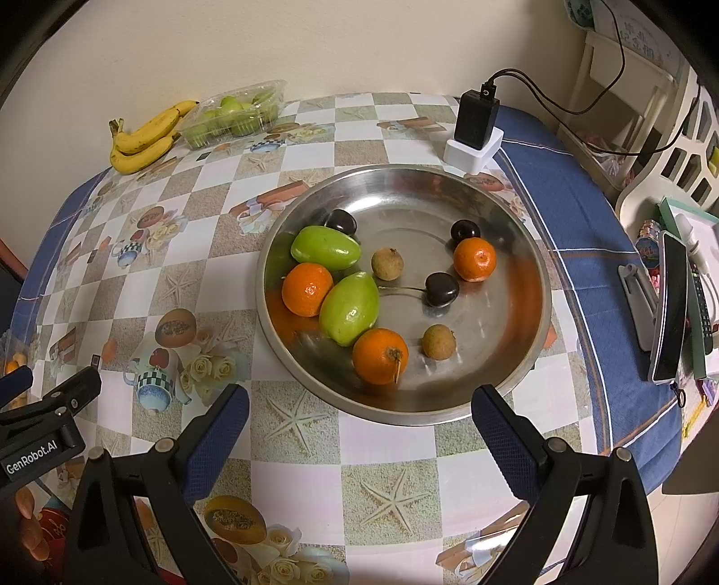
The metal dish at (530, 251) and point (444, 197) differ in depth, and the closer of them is the metal dish at (530, 251).
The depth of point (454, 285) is 7.9 inches.
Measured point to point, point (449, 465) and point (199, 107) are 25.6 inches apart.
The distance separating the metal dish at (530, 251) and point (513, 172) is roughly 6.9 inches.
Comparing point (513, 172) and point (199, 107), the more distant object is point (199, 107).
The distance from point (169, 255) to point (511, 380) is 13.8 inches.
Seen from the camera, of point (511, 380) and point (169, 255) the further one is point (169, 255).
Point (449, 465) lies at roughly 6.4 inches from the camera.
